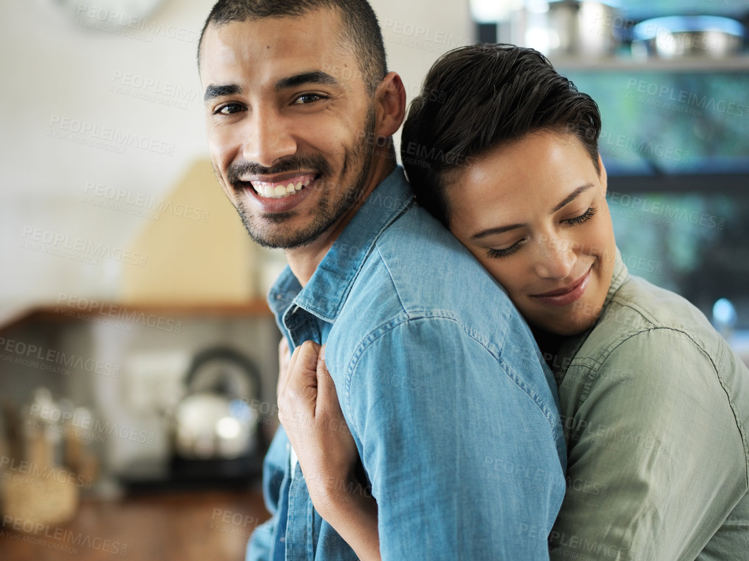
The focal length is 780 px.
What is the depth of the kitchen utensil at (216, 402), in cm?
230.1
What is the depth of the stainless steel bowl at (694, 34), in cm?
230.3
